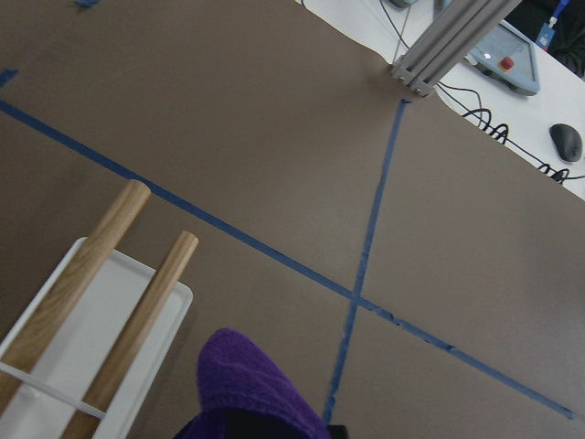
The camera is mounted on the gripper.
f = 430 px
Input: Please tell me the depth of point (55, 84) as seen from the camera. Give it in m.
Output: 0.414 metres
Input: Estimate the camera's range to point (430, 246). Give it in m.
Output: 0.544 metres
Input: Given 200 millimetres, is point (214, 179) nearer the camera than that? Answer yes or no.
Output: no
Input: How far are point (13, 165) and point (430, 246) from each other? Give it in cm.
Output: 46.0 centimetres
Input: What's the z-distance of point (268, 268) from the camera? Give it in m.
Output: 0.431 metres
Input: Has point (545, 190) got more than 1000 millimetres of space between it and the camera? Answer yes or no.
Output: no
